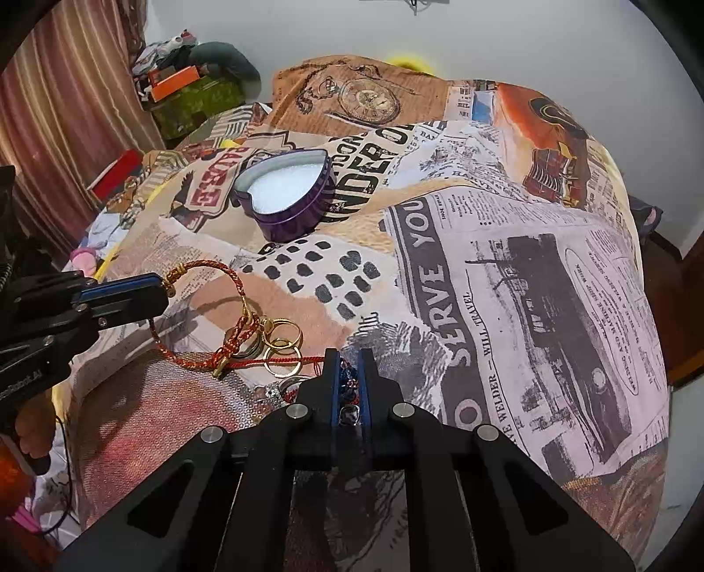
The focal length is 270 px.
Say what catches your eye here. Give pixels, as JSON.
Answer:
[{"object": "gold rings", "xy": [282, 337]}]

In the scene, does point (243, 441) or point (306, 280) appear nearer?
point (243, 441)

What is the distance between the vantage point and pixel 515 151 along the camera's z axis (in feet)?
0.961

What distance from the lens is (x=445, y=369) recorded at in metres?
0.119

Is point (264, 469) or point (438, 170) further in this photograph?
point (438, 170)

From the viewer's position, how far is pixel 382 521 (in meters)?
0.074

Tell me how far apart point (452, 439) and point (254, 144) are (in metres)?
0.558

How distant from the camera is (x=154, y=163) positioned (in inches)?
29.18

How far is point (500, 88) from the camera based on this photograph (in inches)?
17.58

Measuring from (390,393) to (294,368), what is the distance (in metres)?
0.054

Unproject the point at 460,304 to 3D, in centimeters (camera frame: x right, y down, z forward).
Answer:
(6.7, 0.8, 14.4)

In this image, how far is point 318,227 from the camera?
235mm

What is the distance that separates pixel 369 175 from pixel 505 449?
26.2 cm

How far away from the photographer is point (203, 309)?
0.502ft

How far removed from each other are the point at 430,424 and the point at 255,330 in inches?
4.02

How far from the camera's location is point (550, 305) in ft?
0.474

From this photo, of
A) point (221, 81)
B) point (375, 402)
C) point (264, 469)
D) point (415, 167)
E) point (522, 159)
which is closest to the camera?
point (264, 469)

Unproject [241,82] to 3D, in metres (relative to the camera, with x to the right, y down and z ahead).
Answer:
(-0.649, -1.328, 1.255)
